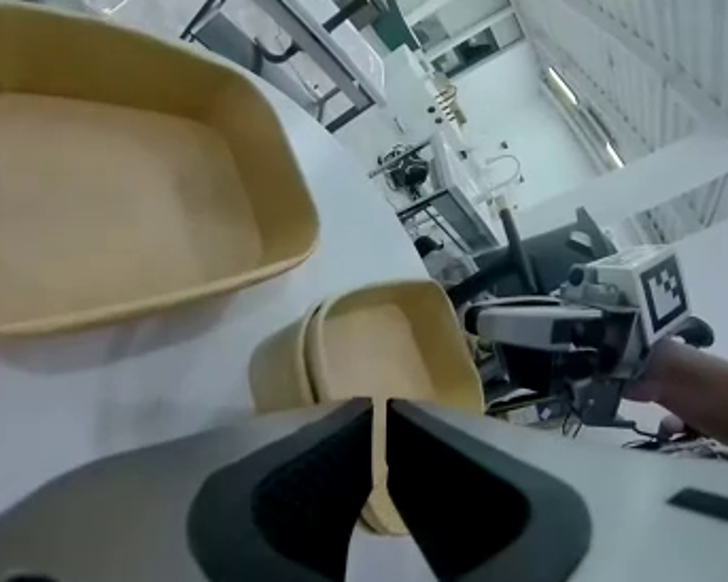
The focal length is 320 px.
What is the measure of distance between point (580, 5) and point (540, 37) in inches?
68.22

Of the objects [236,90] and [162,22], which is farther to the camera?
[162,22]

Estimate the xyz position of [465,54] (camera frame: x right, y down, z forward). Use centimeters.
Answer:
(185.7, -429.3, 476.9)

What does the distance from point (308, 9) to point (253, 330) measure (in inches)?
43.72

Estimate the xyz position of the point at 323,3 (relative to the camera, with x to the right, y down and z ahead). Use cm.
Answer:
(-16.1, -105.6, 91.3)

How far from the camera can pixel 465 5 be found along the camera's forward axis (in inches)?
164.86

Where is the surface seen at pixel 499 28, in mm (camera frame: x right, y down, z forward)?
(2401, -4586, 4297)

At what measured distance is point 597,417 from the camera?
232 millimetres

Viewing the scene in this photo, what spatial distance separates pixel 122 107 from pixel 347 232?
19.3 cm

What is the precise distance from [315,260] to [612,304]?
0.777 ft

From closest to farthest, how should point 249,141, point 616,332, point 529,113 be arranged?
1. point 249,141
2. point 616,332
3. point 529,113

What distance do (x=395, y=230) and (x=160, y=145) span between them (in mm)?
270

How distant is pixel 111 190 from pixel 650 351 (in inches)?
14.23

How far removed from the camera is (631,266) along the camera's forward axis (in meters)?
0.21

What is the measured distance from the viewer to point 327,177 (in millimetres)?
284

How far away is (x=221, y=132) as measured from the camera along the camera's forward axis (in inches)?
6.76

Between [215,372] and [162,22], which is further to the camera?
[162,22]

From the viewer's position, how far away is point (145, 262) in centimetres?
12.4

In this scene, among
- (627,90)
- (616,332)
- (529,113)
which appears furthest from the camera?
(529,113)

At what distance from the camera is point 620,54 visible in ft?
7.99

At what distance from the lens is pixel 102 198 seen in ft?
0.37

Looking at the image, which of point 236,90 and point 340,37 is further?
point 340,37

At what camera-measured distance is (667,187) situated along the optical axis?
1408mm
